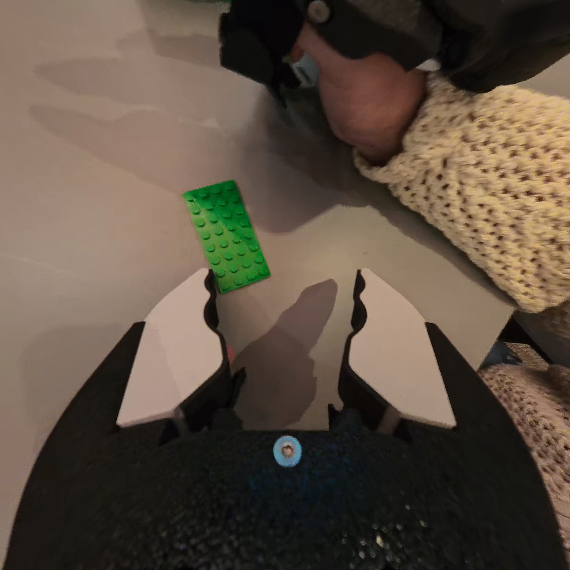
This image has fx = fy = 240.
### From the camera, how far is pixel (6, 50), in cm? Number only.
13.1

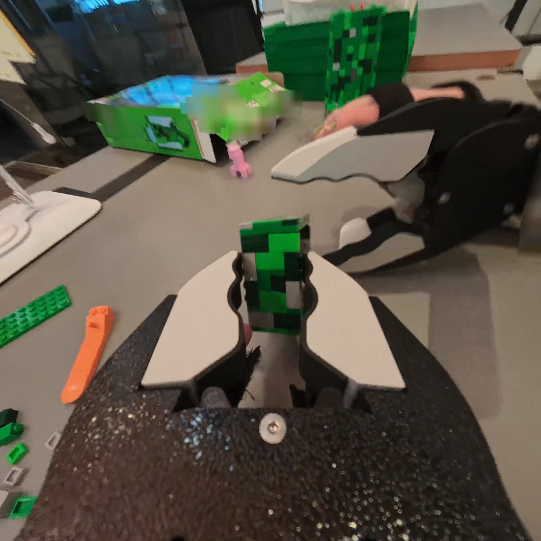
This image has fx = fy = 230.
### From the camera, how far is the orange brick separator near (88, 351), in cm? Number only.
17.6

